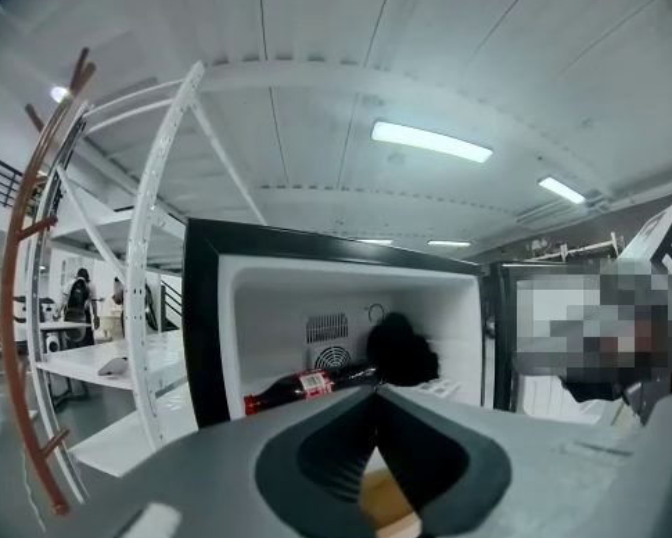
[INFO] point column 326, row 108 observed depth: 170 cm
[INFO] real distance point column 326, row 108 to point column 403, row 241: 372 cm
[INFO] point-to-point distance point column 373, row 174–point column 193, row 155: 237 cm
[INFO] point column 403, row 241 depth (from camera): 487 cm
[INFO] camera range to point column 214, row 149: 80 cm
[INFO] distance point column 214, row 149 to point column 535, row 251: 523 cm
